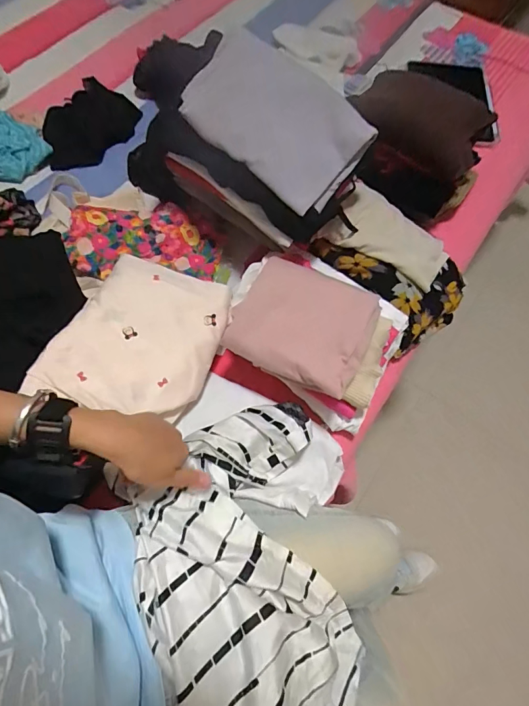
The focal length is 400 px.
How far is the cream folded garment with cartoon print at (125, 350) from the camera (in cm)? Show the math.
Opposite edges: (49, 342), (202, 390)
Actual size ≈ 22.7 cm
Size in pixels = √((202 - 49)² + (390 - 342)²) = 160 px
Depth = focal length × actual size / size in pixels = 400 × 22.7 / 160 = 56.8 cm
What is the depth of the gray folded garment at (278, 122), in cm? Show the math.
Opposite edges: (207, 64), (347, 176)
Actual size ≈ 24.2 cm
Size in pixels = √((347 - 207)² + (176 - 64)²) = 179 px
Depth = focal length × actual size / size in pixels = 400 × 24.2 / 179 = 54.1 cm
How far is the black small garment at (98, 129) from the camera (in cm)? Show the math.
Opposite edges: (47, 164), (126, 97)
Actual size ≈ 19.4 cm
Size in pixels = √((126 - 47)² + (164 - 97)²) = 104 px
Depth = focal length × actual size / size in pixels = 400 × 19.4 / 104 = 74.6 cm
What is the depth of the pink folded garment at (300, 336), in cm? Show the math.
Opposite edges: (234, 305), (364, 357)
Actual size ≈ 19.1 cm
Size in pixels = √((364 - 234)² + (357 - 305)²) = 140 px
Depth = focal length × actual size / size in pixels = 400 × 19.1 / 140 = 54.6 cm
